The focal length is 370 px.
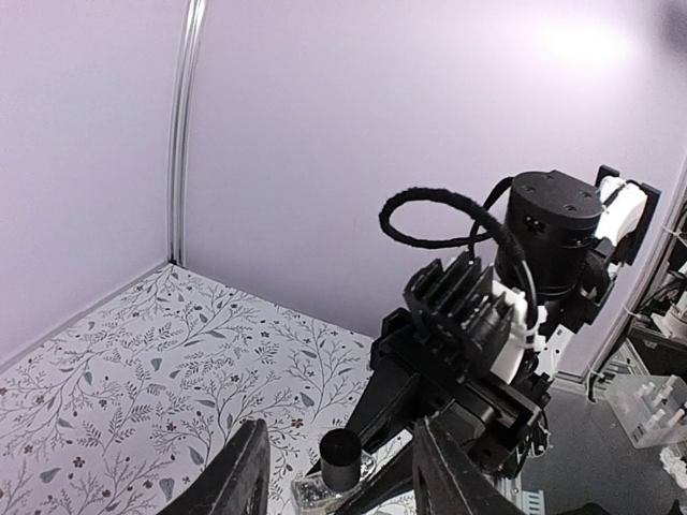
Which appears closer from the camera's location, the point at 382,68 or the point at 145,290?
the point at 382,68

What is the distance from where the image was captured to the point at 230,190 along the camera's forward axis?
75.4 cm

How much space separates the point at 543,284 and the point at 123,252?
0.76 meters

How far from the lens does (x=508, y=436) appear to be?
0.16 meters

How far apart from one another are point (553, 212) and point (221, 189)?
708 mm

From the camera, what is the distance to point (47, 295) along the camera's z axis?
501mm

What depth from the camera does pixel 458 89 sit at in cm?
55.8

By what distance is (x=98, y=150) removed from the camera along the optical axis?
54.2 centimetres

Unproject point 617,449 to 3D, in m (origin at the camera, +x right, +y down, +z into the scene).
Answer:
(0.528, 0.375, 0.486)

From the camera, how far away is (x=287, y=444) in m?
0.45

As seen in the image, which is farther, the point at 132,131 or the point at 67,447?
the point at 132,131

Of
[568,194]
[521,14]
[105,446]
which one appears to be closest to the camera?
[568,194]

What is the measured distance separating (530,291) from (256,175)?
2.202 feet

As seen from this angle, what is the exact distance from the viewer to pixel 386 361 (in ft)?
0.58

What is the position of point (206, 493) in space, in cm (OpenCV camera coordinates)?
(-2.7, 4.8, 5.9)

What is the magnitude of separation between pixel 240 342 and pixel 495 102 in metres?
0.61

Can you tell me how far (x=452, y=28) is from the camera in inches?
20.51

